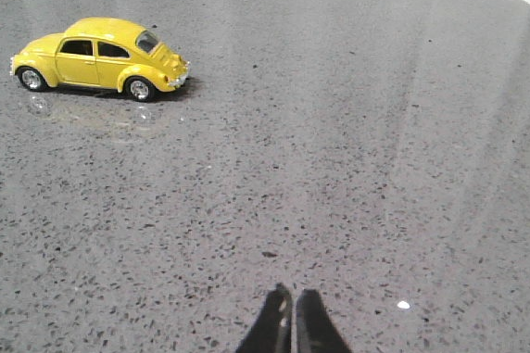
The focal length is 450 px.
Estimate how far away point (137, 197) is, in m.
0.217
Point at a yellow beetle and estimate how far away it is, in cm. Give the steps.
Pixel: (99, 59)
Opposite edges: (97, 88), (103, 18)
Apparent span = √((103 − 97)² + (88 − 18)²) = 70 px
Actual span ≈ 4.5 cm
Depth = focal length × actual span ÷ apparent span = 450 × 4.5 ÷ 70 = 28.9 cm
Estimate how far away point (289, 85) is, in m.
0.332
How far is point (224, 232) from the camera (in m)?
0.202
